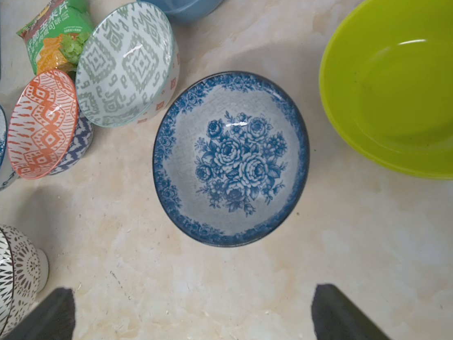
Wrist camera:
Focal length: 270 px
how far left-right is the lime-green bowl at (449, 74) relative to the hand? right by 17 centimeters
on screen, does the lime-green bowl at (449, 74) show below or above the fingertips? above
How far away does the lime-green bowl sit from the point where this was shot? 18 centimeters
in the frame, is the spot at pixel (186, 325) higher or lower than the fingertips lower
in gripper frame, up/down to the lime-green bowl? up by 4 centimeters
